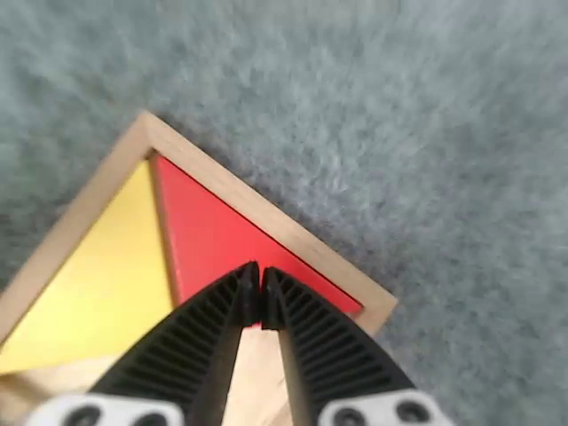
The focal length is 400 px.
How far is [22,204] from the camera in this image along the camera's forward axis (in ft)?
0.49

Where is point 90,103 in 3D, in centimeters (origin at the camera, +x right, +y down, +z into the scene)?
(-7.6, -4.1, 15.0)

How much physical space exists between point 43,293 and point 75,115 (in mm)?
66

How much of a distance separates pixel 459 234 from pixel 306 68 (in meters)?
0.09

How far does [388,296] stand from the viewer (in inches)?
6.26

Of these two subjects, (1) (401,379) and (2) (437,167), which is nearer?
(1) (401,379)

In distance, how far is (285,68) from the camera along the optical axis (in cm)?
15.7

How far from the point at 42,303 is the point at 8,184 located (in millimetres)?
46

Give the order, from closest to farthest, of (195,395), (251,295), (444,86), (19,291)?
(195,395) < (251,295) < (19,291) < (444,86)

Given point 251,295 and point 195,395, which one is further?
point 251,295

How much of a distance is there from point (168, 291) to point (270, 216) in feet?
0.15

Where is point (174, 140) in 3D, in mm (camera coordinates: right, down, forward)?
(-44, -27, 147)

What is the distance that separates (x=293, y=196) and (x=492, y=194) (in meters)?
0.09

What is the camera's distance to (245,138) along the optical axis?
0.517ft

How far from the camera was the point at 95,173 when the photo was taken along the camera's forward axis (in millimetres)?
152

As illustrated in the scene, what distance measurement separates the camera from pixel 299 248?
153 mm

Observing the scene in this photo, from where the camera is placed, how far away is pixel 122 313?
0.484 ft

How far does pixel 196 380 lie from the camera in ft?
0.27

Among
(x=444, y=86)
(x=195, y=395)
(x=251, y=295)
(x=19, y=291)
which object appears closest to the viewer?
(x=195, y=395)

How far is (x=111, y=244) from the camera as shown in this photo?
146mm

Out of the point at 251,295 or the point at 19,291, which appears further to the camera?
the point at 19,291

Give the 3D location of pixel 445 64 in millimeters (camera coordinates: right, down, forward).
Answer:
(62, -61, 165)

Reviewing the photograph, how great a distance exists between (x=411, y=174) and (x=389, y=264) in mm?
39
